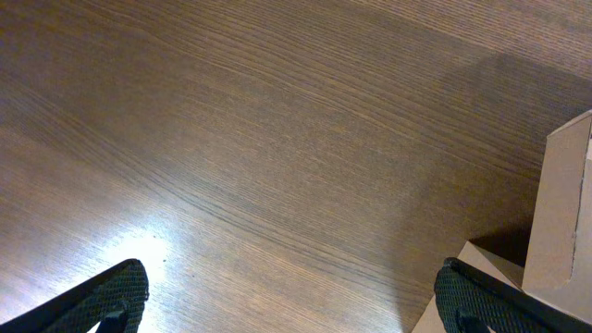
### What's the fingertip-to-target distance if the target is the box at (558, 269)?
Around 7.6 inches.

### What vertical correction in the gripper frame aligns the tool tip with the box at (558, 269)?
Down by 2.7 inches.

